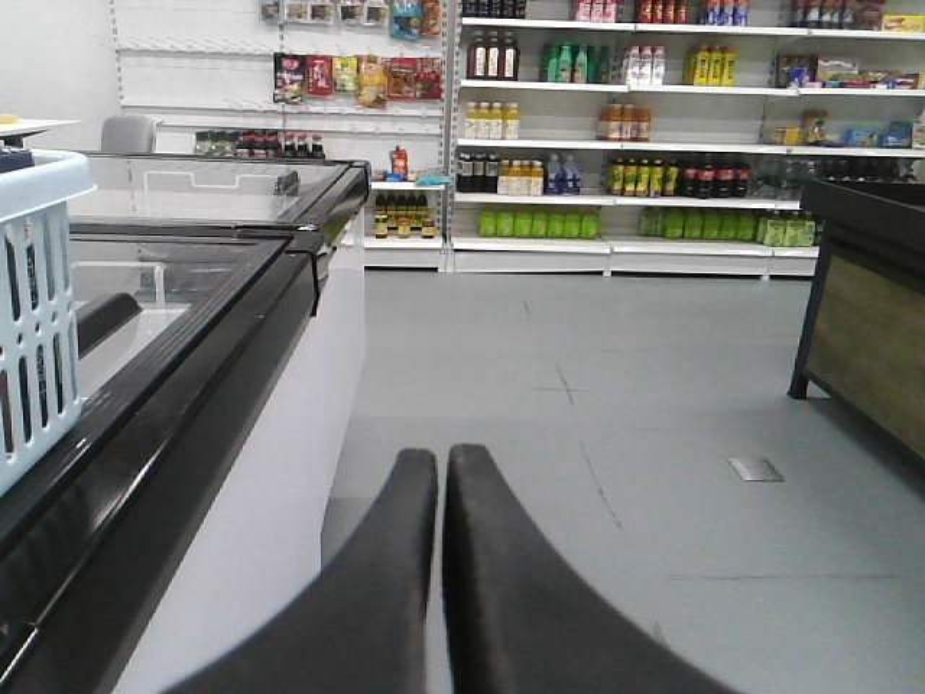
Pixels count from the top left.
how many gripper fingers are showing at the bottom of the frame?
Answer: Two
Q: lateral offset of the light blue slotted basket seen at (36, 311) from the end effector's fingertips. Give it in cm.
Answer: 20.0 left
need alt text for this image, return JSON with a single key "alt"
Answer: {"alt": "View down a store aisle with a gray floor, black-edged freezers on the left and shelves of bottled drinks along the back wall"}
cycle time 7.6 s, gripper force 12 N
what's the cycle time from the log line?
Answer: 7.6 s
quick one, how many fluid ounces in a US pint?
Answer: 16 fluid ounces
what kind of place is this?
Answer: A grocery store
